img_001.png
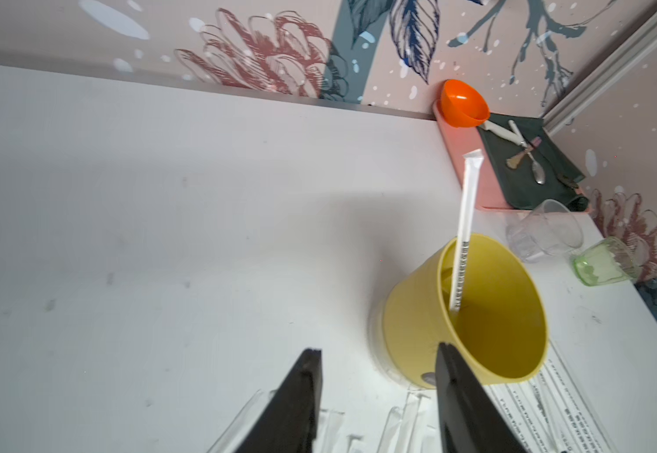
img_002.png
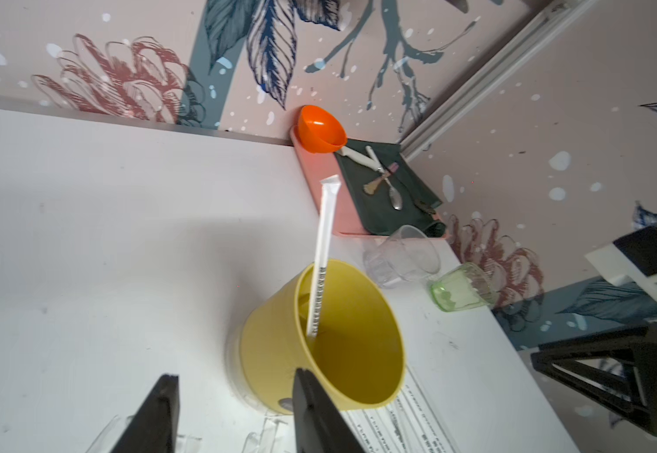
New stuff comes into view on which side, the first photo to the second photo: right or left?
right
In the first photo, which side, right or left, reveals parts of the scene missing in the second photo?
left
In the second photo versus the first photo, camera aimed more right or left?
right
